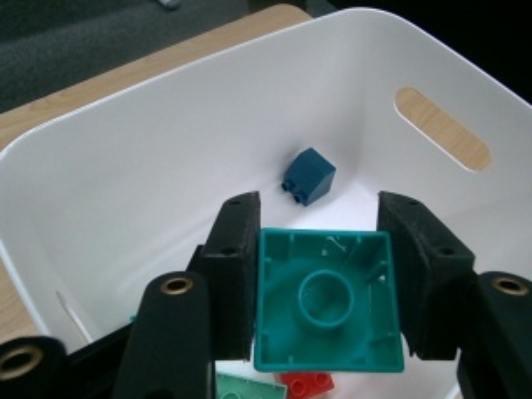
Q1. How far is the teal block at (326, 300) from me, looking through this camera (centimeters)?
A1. Depth: 8.8 centimeters.

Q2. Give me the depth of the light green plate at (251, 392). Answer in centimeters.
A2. Maybe 22.8 centimeters.

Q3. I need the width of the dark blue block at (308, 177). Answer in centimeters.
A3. It measures about 4.2 centimeters.

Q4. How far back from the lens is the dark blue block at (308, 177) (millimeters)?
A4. Approximately 317 millimeters.

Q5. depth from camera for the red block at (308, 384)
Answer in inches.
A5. Around 9.4 inches.

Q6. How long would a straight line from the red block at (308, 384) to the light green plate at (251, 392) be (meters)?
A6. I get 0.037 meters.

